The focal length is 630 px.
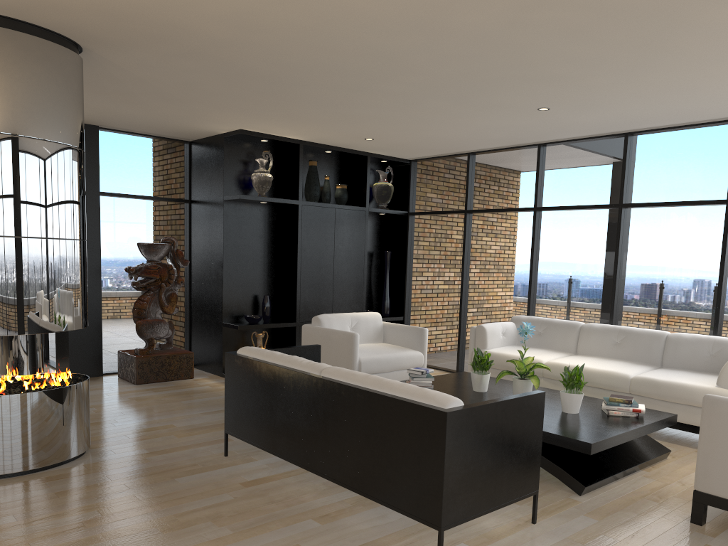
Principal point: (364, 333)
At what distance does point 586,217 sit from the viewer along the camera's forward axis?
6.60 meters

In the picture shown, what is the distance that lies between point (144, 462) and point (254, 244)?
3617 millimetres

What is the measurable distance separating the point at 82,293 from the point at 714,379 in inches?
193

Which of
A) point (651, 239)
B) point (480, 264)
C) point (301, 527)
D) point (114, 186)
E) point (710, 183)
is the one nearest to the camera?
point (301, 527)

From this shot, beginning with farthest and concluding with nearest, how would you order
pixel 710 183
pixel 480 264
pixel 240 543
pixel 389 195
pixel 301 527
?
pixel 389 195 > pixel 480 264 > pixel 710 183 > pixel 301 527 > pixel 240 543

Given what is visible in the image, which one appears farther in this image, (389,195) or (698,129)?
(389,195)

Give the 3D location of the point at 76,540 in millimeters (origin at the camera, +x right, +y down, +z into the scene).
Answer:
(-1421, 1025, 3100)

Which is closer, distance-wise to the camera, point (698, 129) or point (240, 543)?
point (240, 543)

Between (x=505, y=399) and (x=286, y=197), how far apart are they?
494 cm

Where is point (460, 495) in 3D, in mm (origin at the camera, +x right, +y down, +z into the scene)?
(460, 777, 2998)

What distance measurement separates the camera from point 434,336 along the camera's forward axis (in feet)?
27.2

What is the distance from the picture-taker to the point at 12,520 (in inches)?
130

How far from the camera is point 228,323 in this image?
7124 mm

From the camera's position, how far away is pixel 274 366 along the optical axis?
390 centimetres

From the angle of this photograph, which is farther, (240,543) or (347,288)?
(347,288)

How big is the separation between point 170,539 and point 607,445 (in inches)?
105

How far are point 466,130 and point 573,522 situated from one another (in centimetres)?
419

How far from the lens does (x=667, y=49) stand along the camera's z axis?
377 centimetres

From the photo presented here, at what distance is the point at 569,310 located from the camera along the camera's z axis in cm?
680

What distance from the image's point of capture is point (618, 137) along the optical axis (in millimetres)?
6286

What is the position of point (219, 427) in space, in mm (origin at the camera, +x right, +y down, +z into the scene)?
(-1193, 779, 5174)

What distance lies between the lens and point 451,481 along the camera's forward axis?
2938 mm

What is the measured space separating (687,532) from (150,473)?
3.22 meters
